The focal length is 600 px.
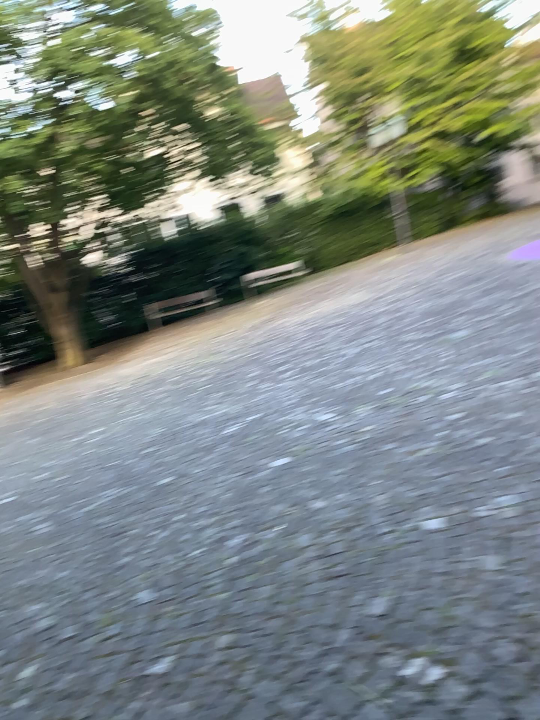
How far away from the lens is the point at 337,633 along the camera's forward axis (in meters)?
2.07

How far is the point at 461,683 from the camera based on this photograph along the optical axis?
1.69 m

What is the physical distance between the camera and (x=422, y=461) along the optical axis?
3.21 metres

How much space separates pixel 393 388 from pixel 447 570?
2491 millimetres

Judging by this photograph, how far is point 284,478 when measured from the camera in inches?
141

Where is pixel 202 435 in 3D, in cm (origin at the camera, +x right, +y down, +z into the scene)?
(-55, 70, 497)

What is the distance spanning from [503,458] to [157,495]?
2170mm

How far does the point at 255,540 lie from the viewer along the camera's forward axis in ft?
9.59

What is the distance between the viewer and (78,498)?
171 inches

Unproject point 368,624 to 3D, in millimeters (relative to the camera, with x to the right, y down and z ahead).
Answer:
(344, 937, 2057)

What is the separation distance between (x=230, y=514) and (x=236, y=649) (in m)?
1.16

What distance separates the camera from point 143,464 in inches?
185

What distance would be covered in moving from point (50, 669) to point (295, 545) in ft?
3.69

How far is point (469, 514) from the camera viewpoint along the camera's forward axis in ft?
8.36

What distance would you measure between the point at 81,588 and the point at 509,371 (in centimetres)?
307

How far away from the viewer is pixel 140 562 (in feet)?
9.96

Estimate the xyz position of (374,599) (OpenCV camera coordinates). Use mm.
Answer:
(385, 903, 2184)

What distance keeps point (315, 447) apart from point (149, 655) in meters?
1.90
